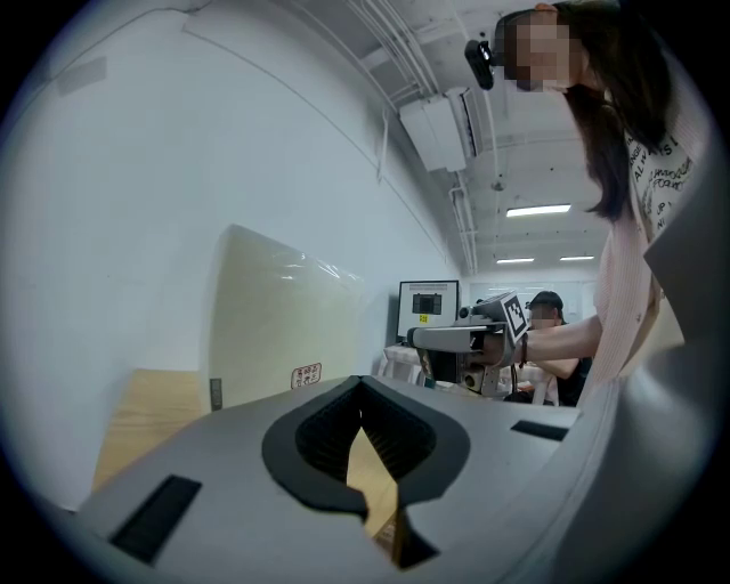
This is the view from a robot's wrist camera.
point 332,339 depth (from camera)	23 cm.
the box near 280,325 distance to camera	17 cm.
